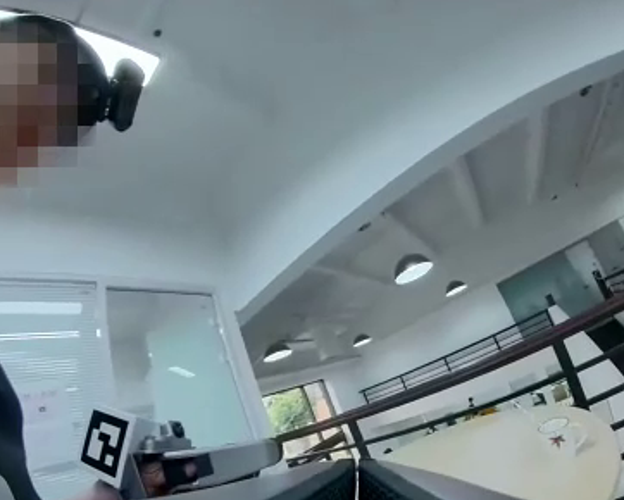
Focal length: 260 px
Looking at this photo, what's the depth of the point at [426, 123] (feet)?
Answer:
Approximately 5.1 ft.
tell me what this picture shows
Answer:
it's a tilted view of a bright white indoor space with a curved archway, hanging lights and railings, with a person at the left edge beside a device carrying a square marker.
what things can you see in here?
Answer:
there's a person with a blurred face, a device with a black and white marker, a pale table with a white cup on it, dark railings, dome lights and windows.
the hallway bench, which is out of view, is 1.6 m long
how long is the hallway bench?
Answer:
the hallway bench is 1.6 m long.
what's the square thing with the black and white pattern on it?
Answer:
it's a printed fiducial marker attached to a grey handheld device.
